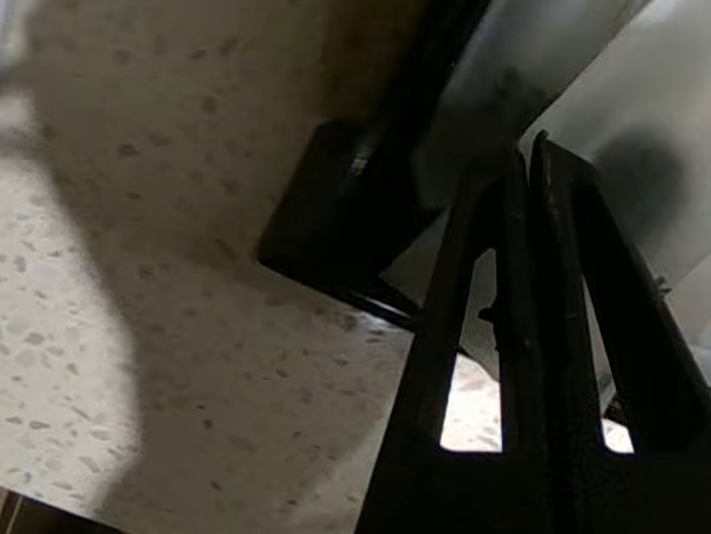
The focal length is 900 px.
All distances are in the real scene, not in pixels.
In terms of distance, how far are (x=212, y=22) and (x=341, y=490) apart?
0.12m

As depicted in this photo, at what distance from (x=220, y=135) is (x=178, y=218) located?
0.02 meters

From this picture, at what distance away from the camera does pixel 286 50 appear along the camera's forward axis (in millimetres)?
165

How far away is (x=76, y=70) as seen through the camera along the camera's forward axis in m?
0.17

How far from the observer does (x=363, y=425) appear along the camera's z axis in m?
0.21

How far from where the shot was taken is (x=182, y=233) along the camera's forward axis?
19.0 cm

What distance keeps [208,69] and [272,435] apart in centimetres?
9.0

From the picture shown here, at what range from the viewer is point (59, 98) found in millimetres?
177

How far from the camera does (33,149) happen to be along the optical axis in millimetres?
184

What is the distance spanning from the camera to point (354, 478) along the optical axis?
221 mm

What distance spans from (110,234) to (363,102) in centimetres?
6.2

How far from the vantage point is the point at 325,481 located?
22.3 cm

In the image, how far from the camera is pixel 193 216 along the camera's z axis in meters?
0.19

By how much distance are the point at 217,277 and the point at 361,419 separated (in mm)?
48

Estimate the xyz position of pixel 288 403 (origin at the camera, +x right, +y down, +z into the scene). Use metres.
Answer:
(-0.015, 0.031, 0.211)

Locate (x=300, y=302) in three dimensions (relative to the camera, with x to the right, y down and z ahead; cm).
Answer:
(-1.1, 0.7, 19.6)

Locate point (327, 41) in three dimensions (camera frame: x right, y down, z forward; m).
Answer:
(-0.005, -0.041, 0.163)
